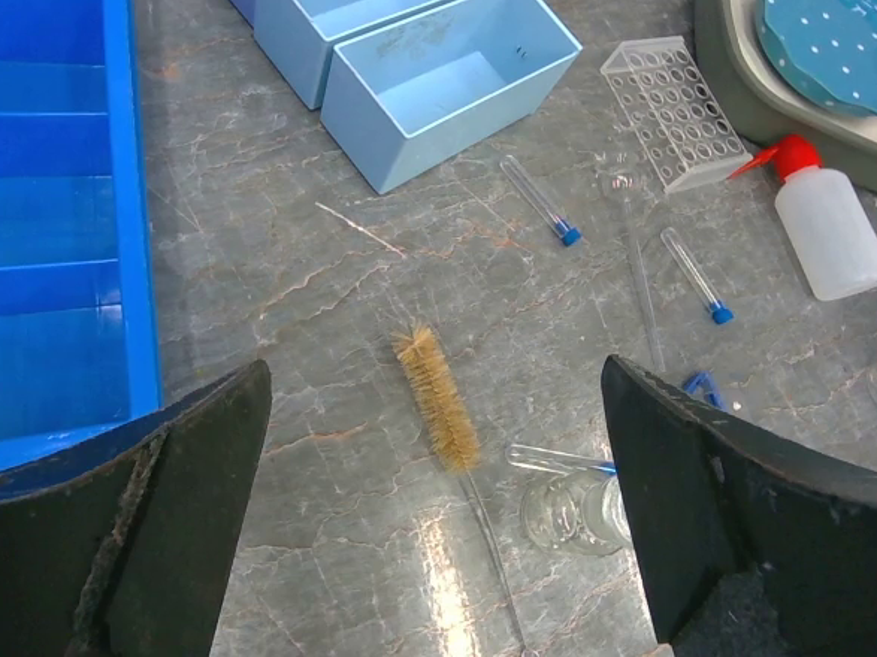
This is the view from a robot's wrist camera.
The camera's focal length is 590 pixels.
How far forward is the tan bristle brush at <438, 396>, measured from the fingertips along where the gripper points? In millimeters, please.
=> 99 mm along the approach axis.
